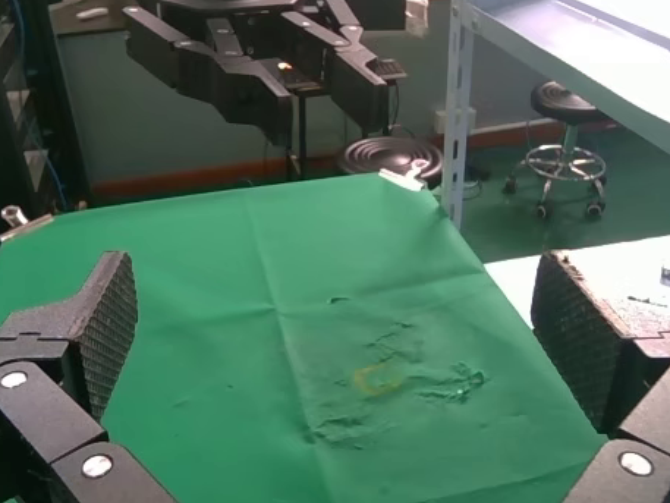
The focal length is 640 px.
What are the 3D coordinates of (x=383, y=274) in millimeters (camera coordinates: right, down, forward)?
(53, 26, 731)

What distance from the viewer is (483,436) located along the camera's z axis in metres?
0.542

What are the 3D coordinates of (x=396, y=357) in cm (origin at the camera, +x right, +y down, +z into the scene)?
(5.8, 10.1, 62.2)

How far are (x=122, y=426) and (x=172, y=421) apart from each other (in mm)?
44

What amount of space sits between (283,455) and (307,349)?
126 mm

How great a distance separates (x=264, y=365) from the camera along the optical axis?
612 millimetres

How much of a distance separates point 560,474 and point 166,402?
336 millimetres

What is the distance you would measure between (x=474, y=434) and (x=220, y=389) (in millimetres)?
227

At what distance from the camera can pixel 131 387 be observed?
588 mm

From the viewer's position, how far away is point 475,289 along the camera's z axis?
0.707m

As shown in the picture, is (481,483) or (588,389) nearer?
(588,389)

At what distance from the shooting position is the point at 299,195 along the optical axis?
2.877ft

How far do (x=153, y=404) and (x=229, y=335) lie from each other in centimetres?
10.9

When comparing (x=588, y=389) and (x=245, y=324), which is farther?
(x=245, y=324)

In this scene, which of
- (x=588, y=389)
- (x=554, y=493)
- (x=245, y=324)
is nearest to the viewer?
(x=588, y=389)

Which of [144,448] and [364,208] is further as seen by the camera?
[364,208]

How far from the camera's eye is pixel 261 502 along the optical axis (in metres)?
0.487

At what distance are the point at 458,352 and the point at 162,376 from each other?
0.284 m

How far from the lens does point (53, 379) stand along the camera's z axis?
0.107 metres

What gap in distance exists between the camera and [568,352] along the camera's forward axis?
139 mm

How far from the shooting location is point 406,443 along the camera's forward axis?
1.755ft

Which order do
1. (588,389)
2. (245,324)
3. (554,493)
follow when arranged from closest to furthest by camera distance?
(588,389)
(554,493)
(245,324)

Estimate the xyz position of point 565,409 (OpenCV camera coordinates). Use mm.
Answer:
(198, 137, 566)
